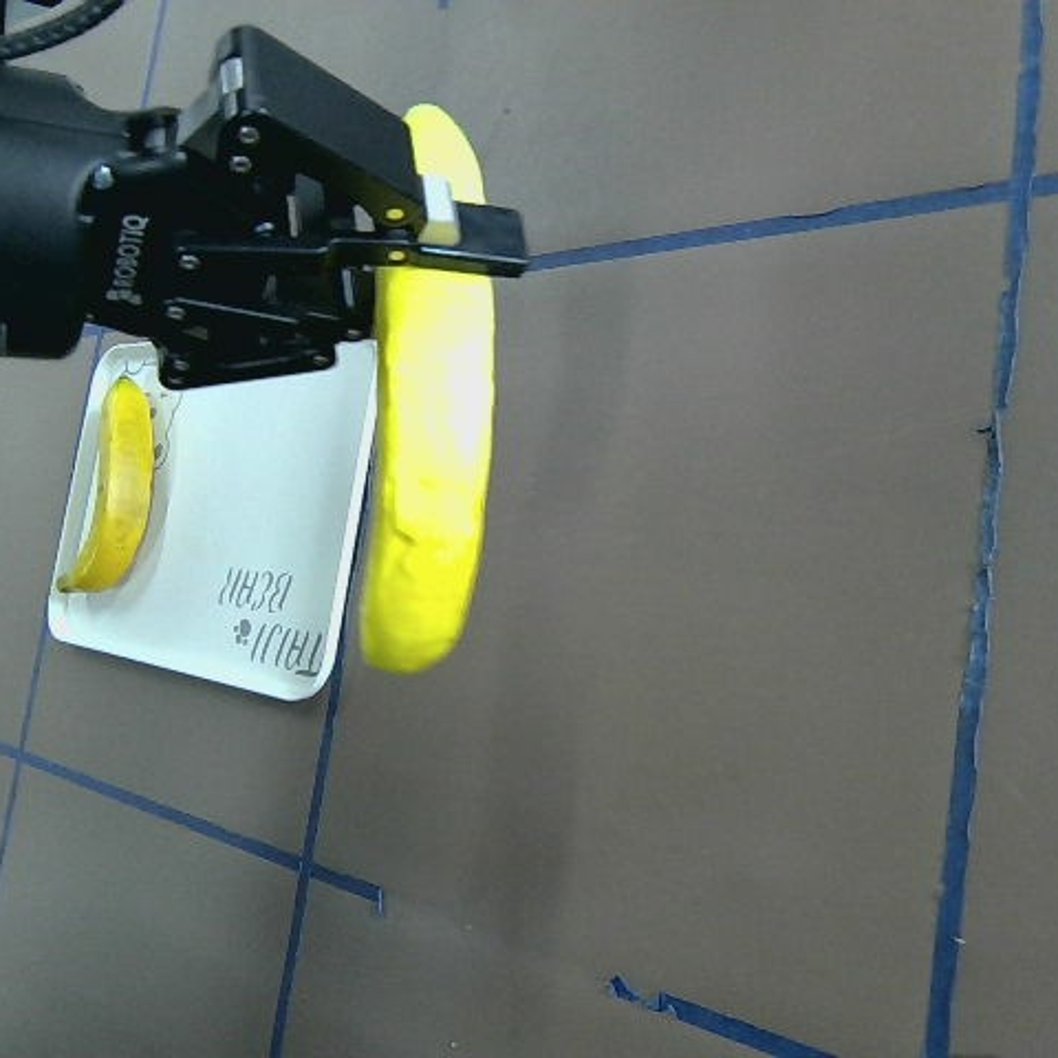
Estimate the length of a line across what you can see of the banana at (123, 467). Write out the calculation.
True span ≈ 17.2 cm
Edge pixels: (92, 592), (142, 393)
Apparent span = √((142 - 92)² + (592 - 393)²) = 205 px
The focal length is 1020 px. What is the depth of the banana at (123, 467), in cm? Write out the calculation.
Depth = focal length × true span / apparent span = 1020 × 17.2 / 205 = 85.6 cm
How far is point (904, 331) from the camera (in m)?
0.482
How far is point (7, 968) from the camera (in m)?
0.872
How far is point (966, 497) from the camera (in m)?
0.452
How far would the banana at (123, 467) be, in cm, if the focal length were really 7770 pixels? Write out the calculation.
Depth = focal length × true span / apparent span = 7770 × 17.2 / 205 = 651.9 cm
